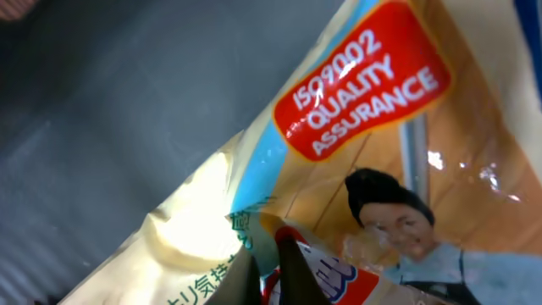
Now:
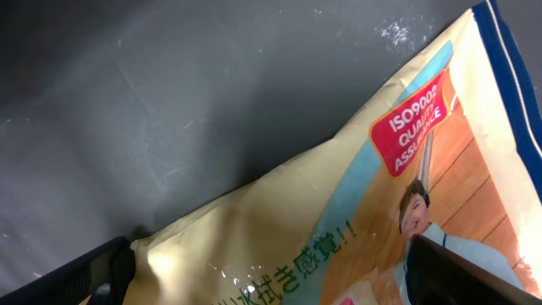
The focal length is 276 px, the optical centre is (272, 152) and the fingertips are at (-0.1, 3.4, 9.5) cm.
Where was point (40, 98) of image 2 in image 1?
[70, 99]
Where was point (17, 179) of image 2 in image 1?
[58, 176]
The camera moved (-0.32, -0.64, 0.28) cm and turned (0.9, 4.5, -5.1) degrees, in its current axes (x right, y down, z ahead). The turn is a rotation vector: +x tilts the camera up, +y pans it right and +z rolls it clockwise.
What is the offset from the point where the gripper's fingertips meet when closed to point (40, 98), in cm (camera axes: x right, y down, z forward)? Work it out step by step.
Match in image 1: (70, 99)
Lens distortion: small
With the camera's turn undone = (70, 99) rotated by (-0.9, -4.5, 5.1) degrees = (41, 80)
Shift in y = 80 − 98 = -18 px
Pixels from centre = 80 − 152 = -72 px
Depth = (focal length × move down − pixels from centre × move ahead) ÷ shift = (276 × (-0.64) − (-72) × 0.28) ÷ (-18) = (-176.64 − (-20.16)) ÷ (-18) = -156.48 ÷ (-18) = 8.7 cm
Right of the camera = (x − centre x) × depth ÷ focal length = (40 − 272) × 8.7 ÷ 276 = -7.3 cm
Down from the camera = (y − centre y) × depth ÷ focal length = (98 − 152) × 8.7 ÷ 276 = -1.7 cm
Offset = (right, down, depth) − fingertips = (-7.3, -1.7, 8.7) − (-0.1, 3.4, 9.5) = (-7.2, -5.1, -0.8) cm
Between the fingers? no
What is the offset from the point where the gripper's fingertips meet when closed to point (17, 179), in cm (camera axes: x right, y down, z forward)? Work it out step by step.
Match in image 1: (58, 176)
Lens distortion: small
With the camera's turn undone = (58, 176) rotated by (-0.9, -4.5, 5.1) degrees = (19, 161)
Shift in y = 161 − 179 = -18 px
Pixels from centre = 161 − 152 = 9 px
Depth = (focal length × move down − pixels from centre × move ahead) ÷ shift = (276 × (-0.64) − 9 × 0.28) ÷ (-18) = (-176.64 − 2.52) ÷ (-18) = -179.16 ÷ (-18) = 10.0 cm
Right of the camera ≈ -9.4 cm
Down from the camera ≈ 1.0 cm
Offset = (right, down, depth) − fingertips = (-9.4, 1.0, 10.0) − (-0.1, 3.4, 9.5) = (-9.3, -2.4, 0.5) cm
Between the fingers? no
